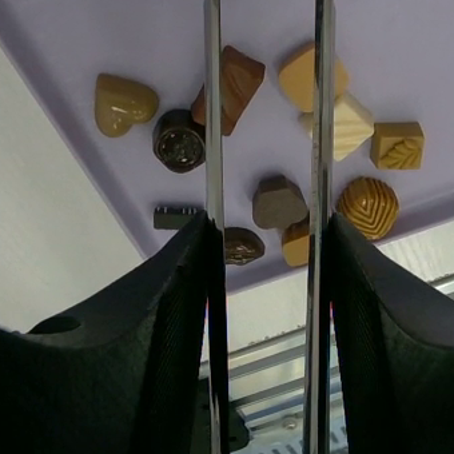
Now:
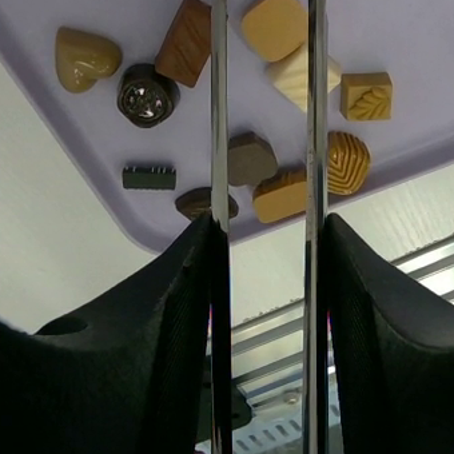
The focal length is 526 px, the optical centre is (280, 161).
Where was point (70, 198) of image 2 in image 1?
[98, 235]
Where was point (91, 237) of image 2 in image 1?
[117, 272]
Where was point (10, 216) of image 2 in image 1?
[38, 251]
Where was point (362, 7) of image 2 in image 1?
[397, 60]
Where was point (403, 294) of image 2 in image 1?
on the gripper
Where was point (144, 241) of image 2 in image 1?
hidden
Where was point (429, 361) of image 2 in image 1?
on the gripper
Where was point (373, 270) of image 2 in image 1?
on the gripper
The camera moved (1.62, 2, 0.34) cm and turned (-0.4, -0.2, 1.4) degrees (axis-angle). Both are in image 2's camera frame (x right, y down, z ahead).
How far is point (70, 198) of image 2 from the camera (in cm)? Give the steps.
Same point in image 1: (98, 235)
Lens distortion: small
Without the rotation = (98, 235) rotated by (0.4, 0.2, -1.4) degrees = (102, 236)
Shift in y = 236 - 198 = 38 px
Pixels from centre = 236 - 161 = 75 px
Depth = (focal length * move down - pixels from centre * move ahead) / shift = (526 * 2 - 75 * 0.34) / 38 = (1052 - 25.5) / 38 = 1026.5 / 38 = 27.0 cm
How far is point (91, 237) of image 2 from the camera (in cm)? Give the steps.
Same point in image 1: (117, 272)
Lens distortion: small
Without the rotation = (117, 272) rotated by (0.4, 0.2, -1.4) degrees = (122, 272)
Shift in y = 272 - 237 = 35 px
Pixels from centre = 272 - 161 = 111 px
Depth = (focal length * move down - pixels from centre * move ahead) / shift = (526 * 2 - 111 * 0.34) / 35 = (1052 - 37.74) / 35 = 1014.26 / 35 = 29.0 cm
